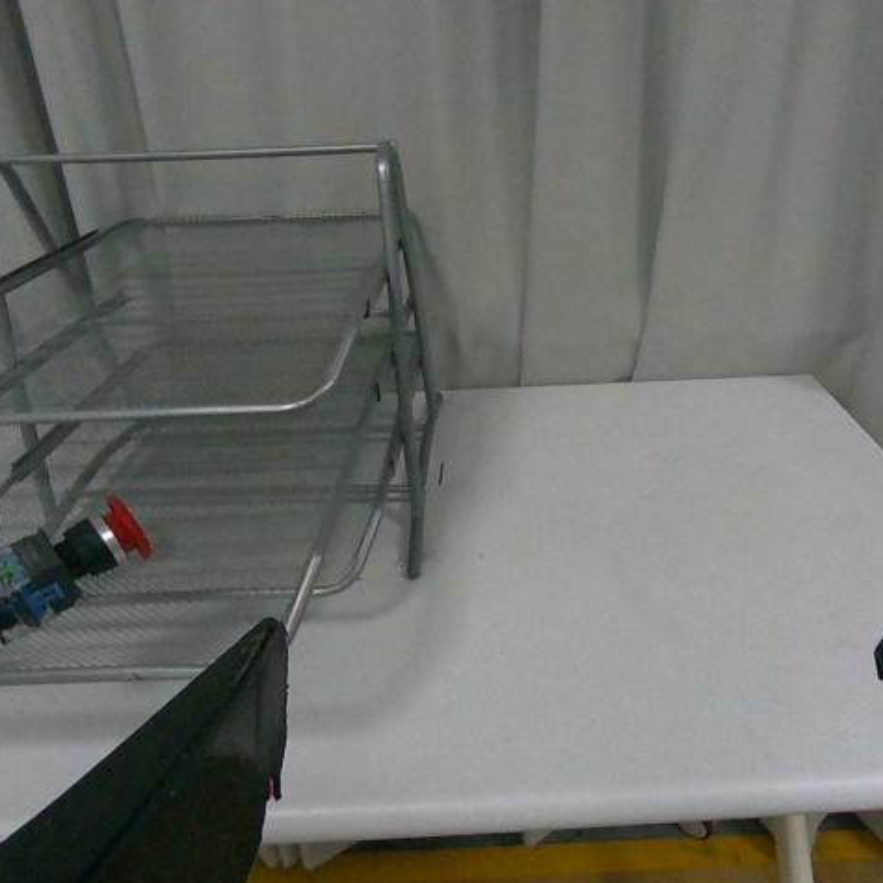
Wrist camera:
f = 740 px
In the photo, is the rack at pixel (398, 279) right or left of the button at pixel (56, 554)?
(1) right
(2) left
1
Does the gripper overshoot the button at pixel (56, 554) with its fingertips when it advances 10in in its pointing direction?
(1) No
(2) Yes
2
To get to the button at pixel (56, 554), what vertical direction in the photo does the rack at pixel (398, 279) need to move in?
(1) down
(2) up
1
